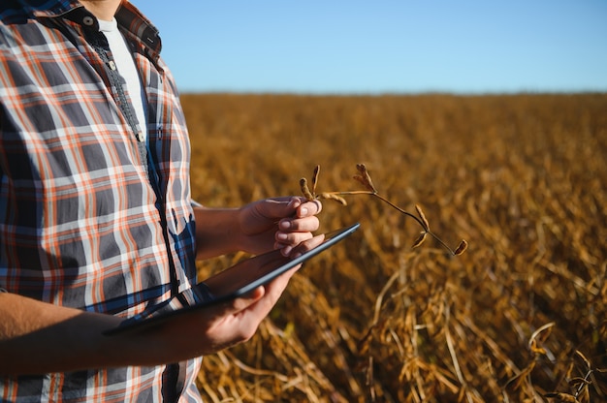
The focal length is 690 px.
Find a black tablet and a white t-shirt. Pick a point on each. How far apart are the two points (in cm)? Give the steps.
Black tablet: at (230, 289), depth ≈ 68.3 cm
White t-shirt: at (127, 71), depth ≈ 73.6 cm
Difference in the image plane ≈ 25.4 cm
Depth difference = 73.6 − 68.3 = 5.3 cm
Distance = √(difference in the image plane² + depth difference²) = √(25.4² + 5.3²) = 25.9 cm
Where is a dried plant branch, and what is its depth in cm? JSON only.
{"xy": [375, 193], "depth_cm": 64.1}
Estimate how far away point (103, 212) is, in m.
0.651
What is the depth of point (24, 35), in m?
0.635
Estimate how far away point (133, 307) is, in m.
0.671
